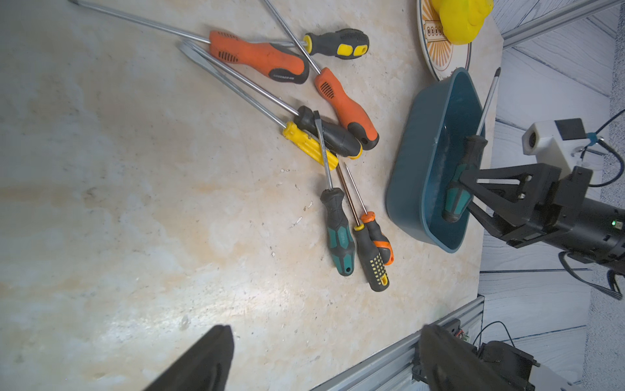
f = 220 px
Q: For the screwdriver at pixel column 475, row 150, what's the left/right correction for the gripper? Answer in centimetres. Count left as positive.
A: -20.6
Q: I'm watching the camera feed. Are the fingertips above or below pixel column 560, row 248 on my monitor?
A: Below.
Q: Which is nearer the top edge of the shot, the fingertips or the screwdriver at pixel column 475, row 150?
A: The screwdriver at pixel column 475, row 150.
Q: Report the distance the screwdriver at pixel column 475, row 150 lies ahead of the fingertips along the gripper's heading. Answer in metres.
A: 0.226
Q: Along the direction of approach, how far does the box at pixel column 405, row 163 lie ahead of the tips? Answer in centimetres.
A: 23.4
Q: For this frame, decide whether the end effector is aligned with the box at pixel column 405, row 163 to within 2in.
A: No.
